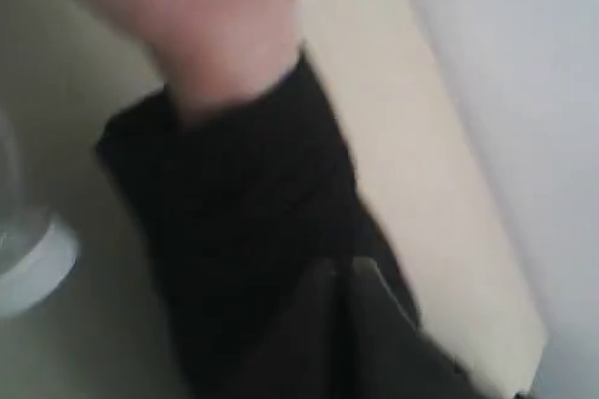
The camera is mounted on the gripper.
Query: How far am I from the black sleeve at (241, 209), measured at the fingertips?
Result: 9.9 centimeters
